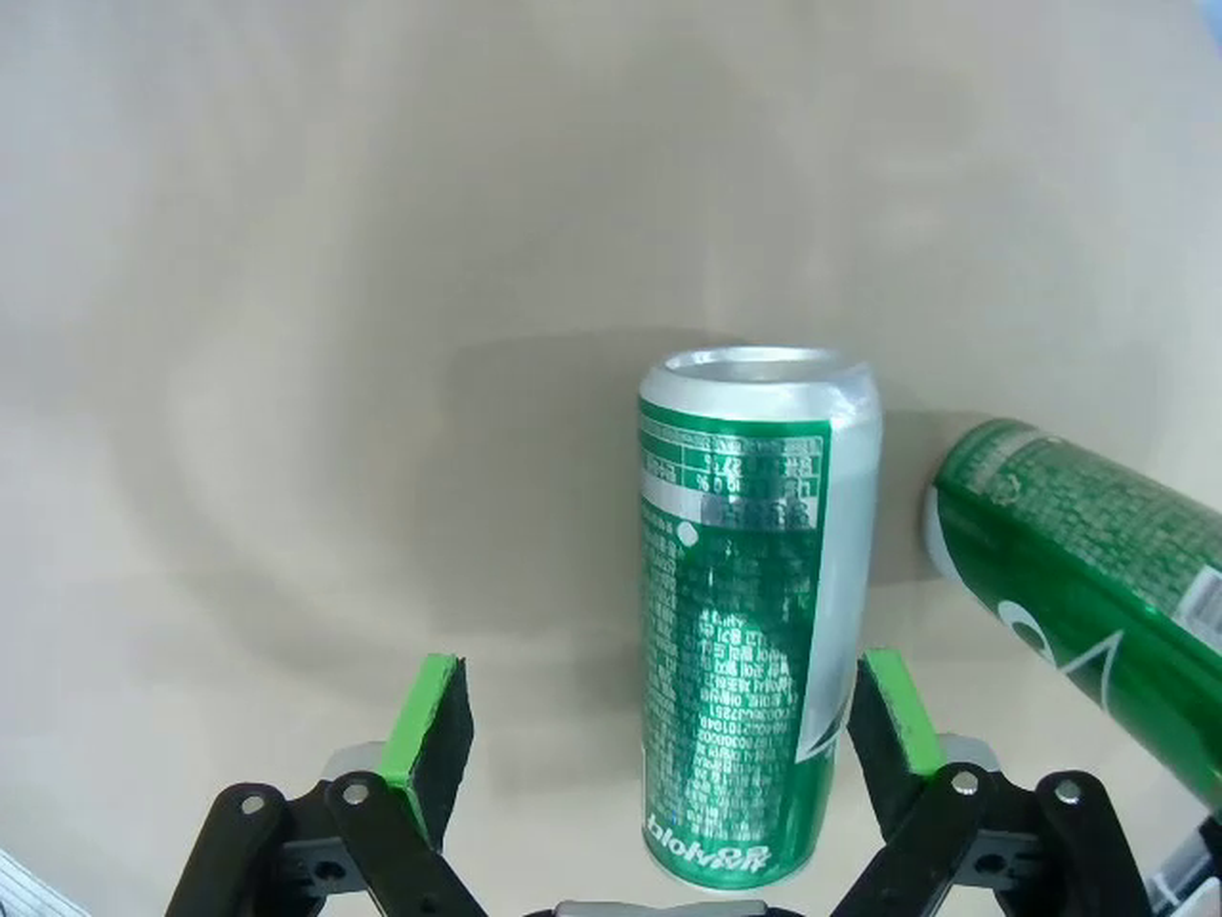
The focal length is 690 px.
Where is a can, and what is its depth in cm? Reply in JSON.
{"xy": [760, 438], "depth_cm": 12.1}
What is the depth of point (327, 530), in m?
0.162
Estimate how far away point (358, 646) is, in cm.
17.3
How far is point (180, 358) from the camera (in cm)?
14.3
